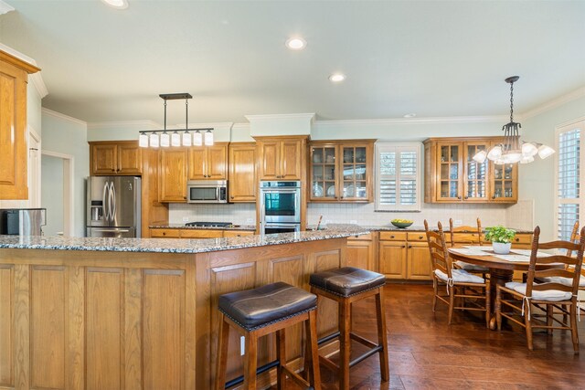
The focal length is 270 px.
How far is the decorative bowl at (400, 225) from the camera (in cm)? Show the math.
Edge pixels: (390, 223), (412, 223)
Actual size ≈ 35.4 cm
Size in the image = 412 - 390 = 22 px
Distance = focal length · actual size / size in the image = 270 · 35.4 / 22 = 434.5 cm
